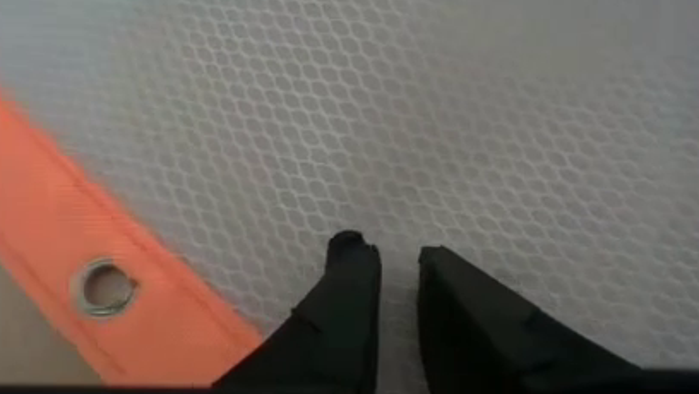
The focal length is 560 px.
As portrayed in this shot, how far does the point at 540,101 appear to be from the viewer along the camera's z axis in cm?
12.1

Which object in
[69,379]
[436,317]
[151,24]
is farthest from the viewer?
[151,24]

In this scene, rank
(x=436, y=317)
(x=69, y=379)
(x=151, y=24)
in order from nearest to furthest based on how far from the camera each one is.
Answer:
1. (x=436, y=317)
2. (x=69, y=379)
3. (x=151, y=24)

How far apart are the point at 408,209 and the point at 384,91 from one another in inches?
1.10

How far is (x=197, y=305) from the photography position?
0.364 ft

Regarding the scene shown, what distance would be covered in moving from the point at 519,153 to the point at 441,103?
2.0 cm

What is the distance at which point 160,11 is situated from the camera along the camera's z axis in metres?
0.135

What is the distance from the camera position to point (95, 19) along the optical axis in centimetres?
13.5

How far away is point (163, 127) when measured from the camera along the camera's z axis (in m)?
0.124

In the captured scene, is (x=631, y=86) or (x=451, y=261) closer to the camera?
(x=451, y=261)

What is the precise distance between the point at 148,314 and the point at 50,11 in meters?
0.085

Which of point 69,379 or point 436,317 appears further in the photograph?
point 69,379

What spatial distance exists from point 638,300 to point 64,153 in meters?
0.125

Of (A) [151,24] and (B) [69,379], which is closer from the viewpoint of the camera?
(B) [69,379]

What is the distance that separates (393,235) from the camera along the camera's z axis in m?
0.113

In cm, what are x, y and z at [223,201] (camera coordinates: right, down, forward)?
(-2.7, 0.1, 11.8)

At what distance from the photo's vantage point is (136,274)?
0.114m

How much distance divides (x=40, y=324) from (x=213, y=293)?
3.6cm

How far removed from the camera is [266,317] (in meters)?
0.109

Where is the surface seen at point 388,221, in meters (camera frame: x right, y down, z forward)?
(0.008, 0.005, 0.114)

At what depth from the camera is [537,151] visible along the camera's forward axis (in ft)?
0.386

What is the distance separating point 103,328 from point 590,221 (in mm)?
100

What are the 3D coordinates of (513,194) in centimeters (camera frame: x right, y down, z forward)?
(3.3, -0.1, 11.5)
